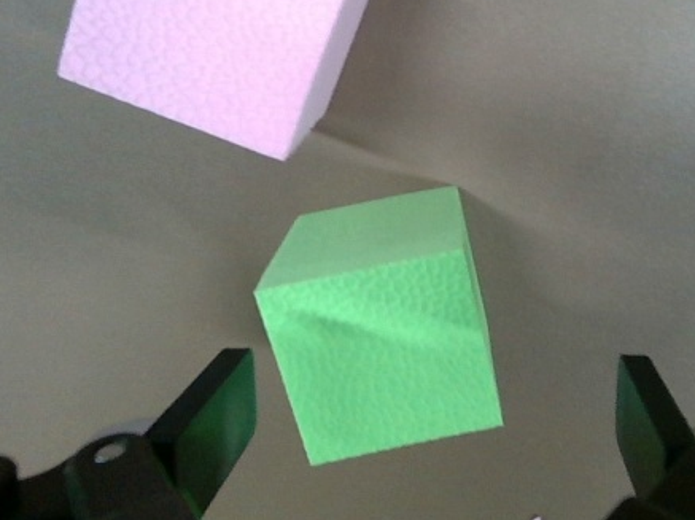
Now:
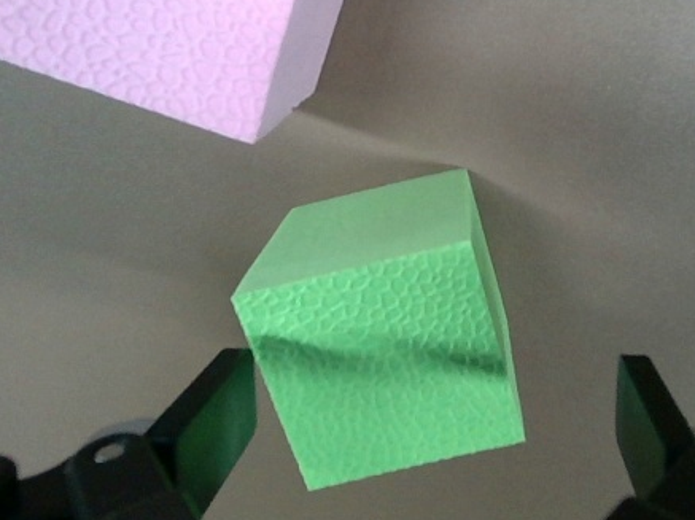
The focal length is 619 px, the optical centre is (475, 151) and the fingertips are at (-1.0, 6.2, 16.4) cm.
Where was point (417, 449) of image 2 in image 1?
[408, 430]
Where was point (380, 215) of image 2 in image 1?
[382, 224]
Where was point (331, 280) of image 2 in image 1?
[342, 279]
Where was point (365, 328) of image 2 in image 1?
[369, 322]
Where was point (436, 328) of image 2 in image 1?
[431, 323]
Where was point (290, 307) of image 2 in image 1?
[305, 302]
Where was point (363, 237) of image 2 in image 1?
[368, 243]
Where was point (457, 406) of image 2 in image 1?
[444, 393]
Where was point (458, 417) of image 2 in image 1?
[445, 403]
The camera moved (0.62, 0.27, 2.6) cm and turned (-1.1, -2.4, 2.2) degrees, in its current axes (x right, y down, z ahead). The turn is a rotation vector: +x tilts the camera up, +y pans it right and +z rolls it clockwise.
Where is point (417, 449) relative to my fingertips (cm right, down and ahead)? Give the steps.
Match in image 1: (408, 430)
Lens distortion: small
Corrected for the turn = (408, 430) rotated by (1.1, 2.4, -2.2) degrees = (445, 417)
Parallax in y = 417 − 449 = -32 px
Pixels from centre = 417 − 151 = 266 px
Depth = (focal length × move down − pixels from centre × move ahead) / parallax = (619 × 0.27 − 266 × 2.6) / (-32) = (167.13 − 691.6) / (-32) = -524.47 / (-32) = 16.4 cm
Right of the camera = (x − centre x) × depth / focal length = (417 − 475) × 16.4 / 619 = -1.5 cm
Down from the camera = (y − centre y) × depth / focal length = (449 − 151) × 16.4 / 619 = 7.9 cm
From the fingertips = (right, down, depth) − fingertips = (-1.5, 7.9, 16.4) − (-1.0, 6.2, 16.4) = (-0.5, 1.7, 0.0) cm
Is that point where the fingertips would close? maybe
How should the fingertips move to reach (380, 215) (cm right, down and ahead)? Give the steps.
Match in image 1: (382, 224)
Lens distortion: small
Corrected for the turn = (382, 224) rotated by (1.1, 2.4, -2.2) degrees = (411, 215)
Parallax in x = 411 − 380 = 31 px
Pixels from centre = 411 − 475 = -64 px
Depth = (focal length × move right − pixels from centre × move ahead) / parallax = (619 × 0.62 − (-64) × 2.6) / 31 = (383.78 − (-166.4)) / 31 = 550.18 / 31 = 17.7 cm
Right of the camera = (x − centre x) × depth / focal length = (380 − 475) × 17.7 / 619 = -2.7 cm
Down from the camera = (y − centre y) × depth / focal length = (215 − 151) × 17.7 / 619 = 1.8 cm
From the fingertips = (right, down, depth) − fingertips = (-2.7, 1.8, 17.7) − (-1.0, 6.2, 16.4) = (-1.7, -4.4, 1.3) cm
Is that point where the fingertips would close? no
